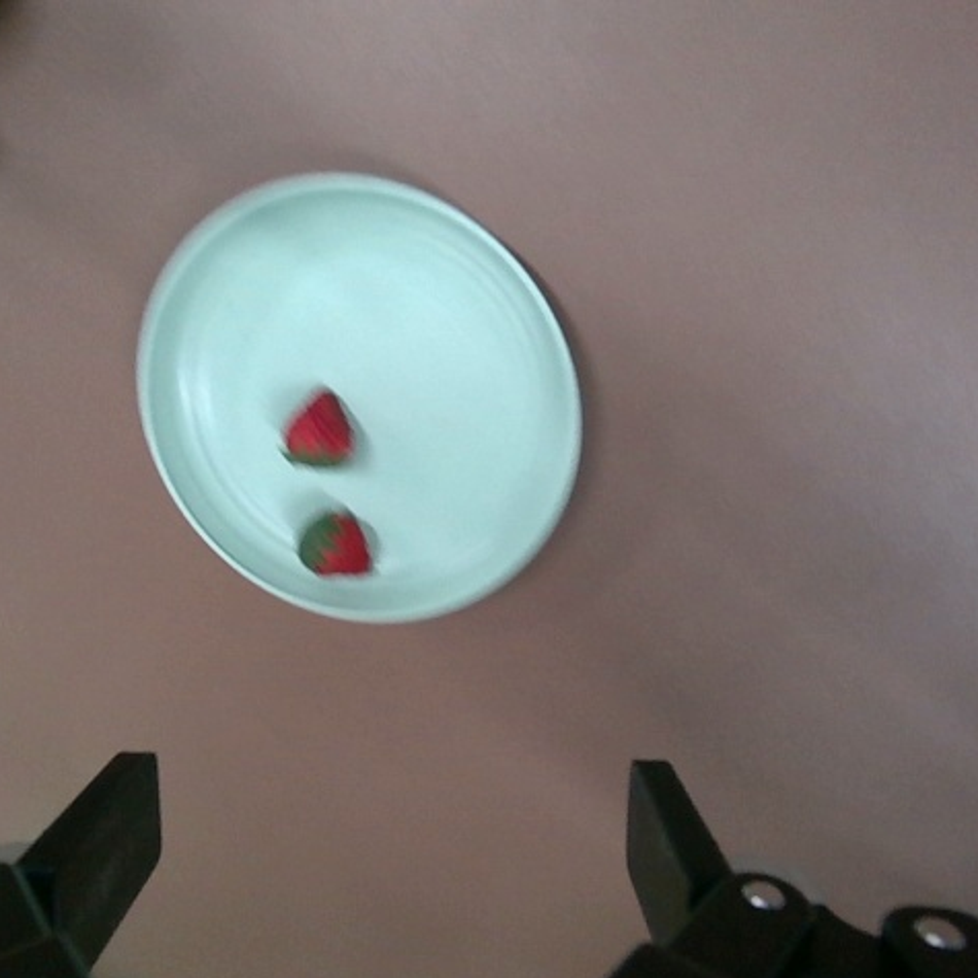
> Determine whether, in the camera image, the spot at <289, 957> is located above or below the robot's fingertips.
Below
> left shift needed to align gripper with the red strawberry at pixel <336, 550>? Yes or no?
Yes
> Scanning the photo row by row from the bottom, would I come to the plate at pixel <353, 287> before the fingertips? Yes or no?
No
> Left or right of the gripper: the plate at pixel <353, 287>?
left
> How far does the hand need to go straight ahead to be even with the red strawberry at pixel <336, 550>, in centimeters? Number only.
21.0
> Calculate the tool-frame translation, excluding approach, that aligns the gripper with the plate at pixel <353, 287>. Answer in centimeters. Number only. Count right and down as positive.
-3.0, -14.0
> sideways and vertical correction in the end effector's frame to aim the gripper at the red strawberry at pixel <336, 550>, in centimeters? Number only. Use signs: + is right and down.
-4.0, -2.2
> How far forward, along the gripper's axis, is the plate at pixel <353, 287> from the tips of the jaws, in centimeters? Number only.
19.7
